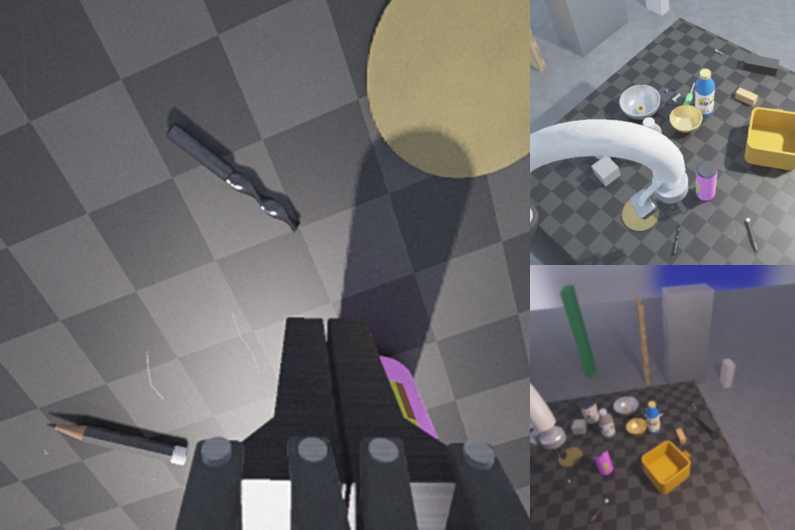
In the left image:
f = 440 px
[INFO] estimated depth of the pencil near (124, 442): 11.2 inches
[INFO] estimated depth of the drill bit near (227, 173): 8.5 inches
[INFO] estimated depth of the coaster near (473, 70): 8.0 inches
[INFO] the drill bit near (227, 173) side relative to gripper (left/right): left
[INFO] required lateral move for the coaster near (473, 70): right
